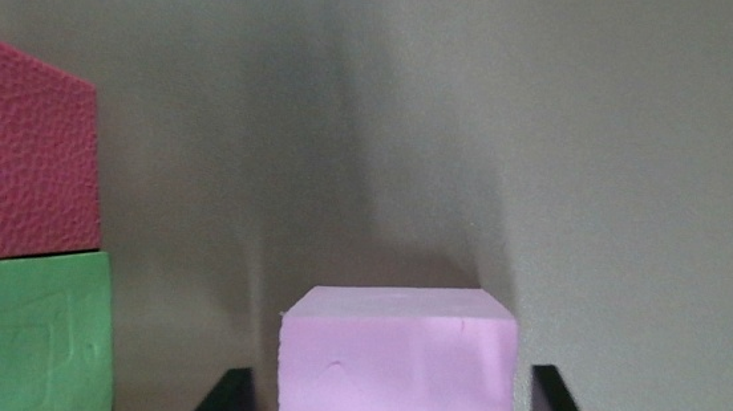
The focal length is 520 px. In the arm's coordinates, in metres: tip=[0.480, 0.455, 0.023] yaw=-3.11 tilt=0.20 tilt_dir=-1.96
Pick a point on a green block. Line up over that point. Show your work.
Green block: pixel (53, 349)
Going straight down, the gripper lands at: (394, 378)
Gap right in the image ≈ -0.100 m
Gap up in the image ≈ 0.014 m
Image right, in the arm's axes = (cos(yaw), sin(yaw)) = (cos(-3.11), sin(-3.11)) = (-1.000, -0.032)
Image up, in the arm's axes = (-sin(yaw), cos(yaw)) = (0.032, -1.000)
Move = gap right · image right + gap up · image up = -0.100 · (-1.000, -0.032) + 0.014 · (0.032, -1.000) = (0.100, -0.011) m
New position = tip + move = (0.480, 0.455) + (0.100, -0.011) = (0.580, 0.444) m
Distance to move = √(0.100² + (-0.011)²) = 0.101 m
Lined up before the move (within 0.02 m)? 0.101 ≥ 0.02, so no
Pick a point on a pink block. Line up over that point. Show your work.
Pink block: pixel (396, 402)
Going straight down, the gripper lands at: (394, 378)
Gap right in the image ≈ 0.000 m
Gap up in the image ≈ 0.007 m (measured parallel to the ground, though from here the point appears below the landing spot)
Image right, in the arm's axes = (cos(yaw), sin(yaw)) = (cos(-3.11), sin(-3.11)) = (-1.000, -0.032)
Image up, in the arm's axes = (-sin(yaw), cos(yaw)) = (0.032, -1.000)
Move = gap right · image right + gap up · image up = 0.000 · (-1.000, -0.032) + 0.007 · (0.032, -1.000) = (0.000, -0.007) m
New position = tip + move = (0.480, 0.455) + (0.000, -0.007) = (0.480, 0.448) m
Distance to move = √(0.000² + (-0.007)²) = 0.007 m
Lined up before the move (within 0.02 m)? 0.007 < 0.02, so yes
